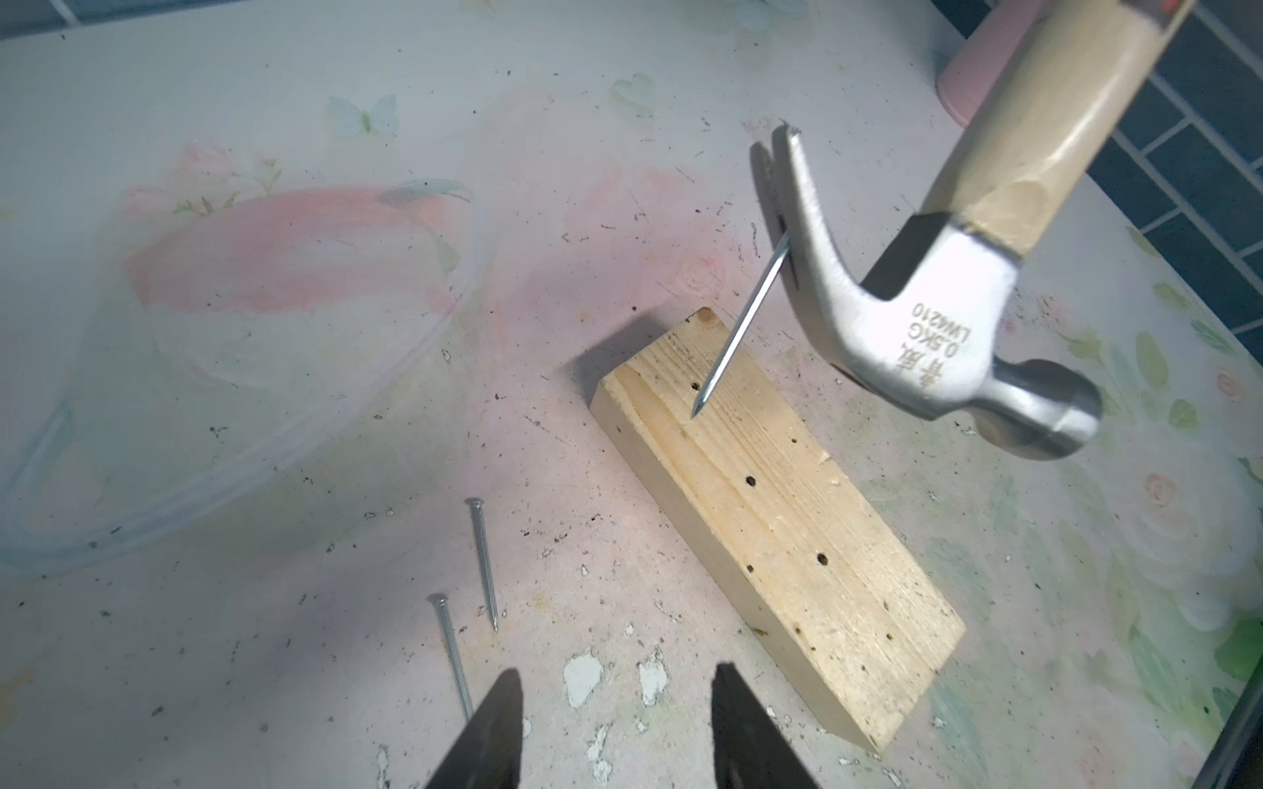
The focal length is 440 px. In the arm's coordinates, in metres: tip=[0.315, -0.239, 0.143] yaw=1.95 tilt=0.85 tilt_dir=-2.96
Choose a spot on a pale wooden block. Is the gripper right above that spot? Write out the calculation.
Pale wooden block: pixel (857, 626)
Where the gripper would land: (560, 632)
Error right in the picture ≈ 0.134 m
Error up in the picture ≈ 0.001 m
Picture right, in the arm's axes = (cos(yaw), sin(yaw)) = (cos(1.95), sin(1.95)) = (-0.370, 0.929)
Picture up, in the arm's axes = (-sin(yaw), cos(yaw)) = (-0.929, -0.370)
Move = error right * picture right + error up * picture up = 0.134 * (-0.370, 0.929) + 0.001 * (-0.929, -0.370) = (-0.051, 0.124) m
Goal = tip + move = (0.315, -0.239) + (-0.051, 0.124) = (0.264, -0.115) m
Distance to move = sqrt((-0.051)^2 + 0.124^2) = 0.134 m
Lined up (within 0.02 m)? 0.134 >= 0.02, so no
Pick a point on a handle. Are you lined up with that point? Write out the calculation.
Handle: pixel (1054, 105)
Where the gripper would land: (560, 632)
Error right in the picture ≈ 0.102 m
Error up in the picture ≈ 0.122 m
Picture right, in the arm's axes = (cos(yaw), sin(yaw)) = (cos(1.95), sin(1.95)) = (-0.370, 0.929)
Picture up, in the arm's axes = (-sin(yaw), cos(yaw)) = (-0.929, -0.370)
Move = error right * picture right + error up * picture up = 0.102 * (-0.370, 0.929) + 0.122 * (-0.929, -0.370) = (-0.151, 0.050) m
Goal = tip + move = (0.315, -0.239) + (-0.151, 0.050) = (0.164, -0.189) m
Distance to move = sqrt((-0.151)^2 + 0.050^2) = 0.159 m
Lined up (within 0.02 m)? 0.159 >= 0.02, so no
